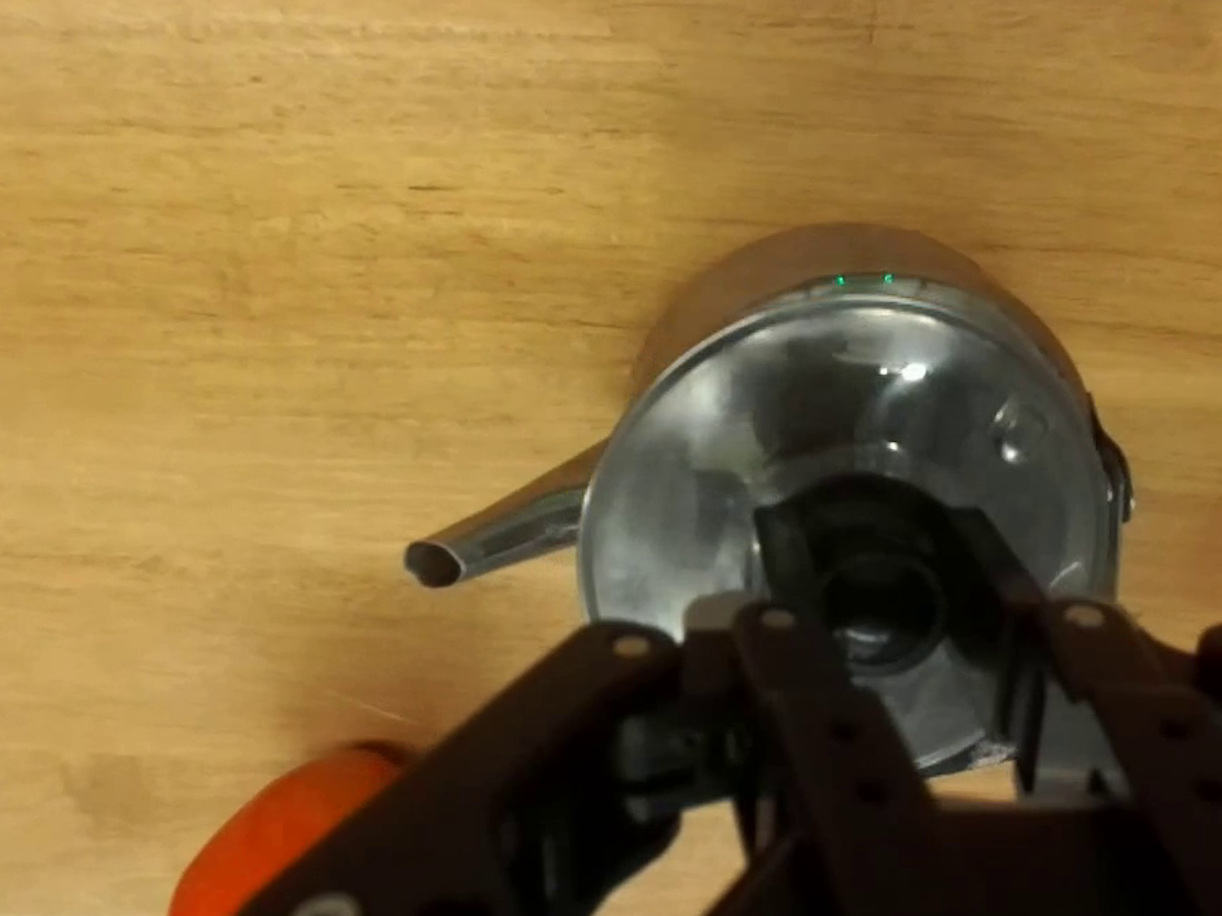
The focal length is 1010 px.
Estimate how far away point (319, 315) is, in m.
0.272
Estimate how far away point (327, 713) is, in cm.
32.9
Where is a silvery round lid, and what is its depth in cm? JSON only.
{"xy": [886, 381], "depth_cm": 16.4}
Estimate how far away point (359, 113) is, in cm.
25.1
